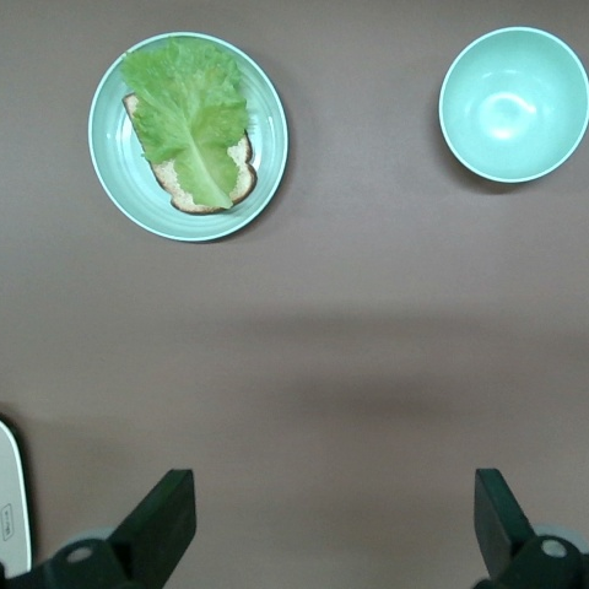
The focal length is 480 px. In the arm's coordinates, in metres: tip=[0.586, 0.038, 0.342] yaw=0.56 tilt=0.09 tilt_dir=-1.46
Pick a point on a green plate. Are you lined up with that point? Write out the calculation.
Green plate: pixel (125, 177)
Where the gripper would land: (369, 302)
Error right in the picture ≈ -0.247 m
Error up in the picture ≈ 0.136 m
Picture right, in the arm's axes = (cos(yaw), sin(yaw)) = (cos(0.56), sin(0.56)) = (0.847, 0.531)
Picture up, in the arm's axes = (-sin(yaw), cos(yaw)) = (-0.531, 0.847)
Move = error right * picture right + error up * picture up = -0.247 * (0.847, 0.531) + 0.136 * (-0.531, 0.847) = (-0.281, -0.016) m
Target = tip + move = (0.586, 0.038) + (-0.281, -0.016) = (0.305, 0.022) m
Length of the move = sqrt((-0.281)^2 + (-0.016)^2) = 0.281 m
Lined up (within 0.02 m)? 0.281 >= 0.02, so no
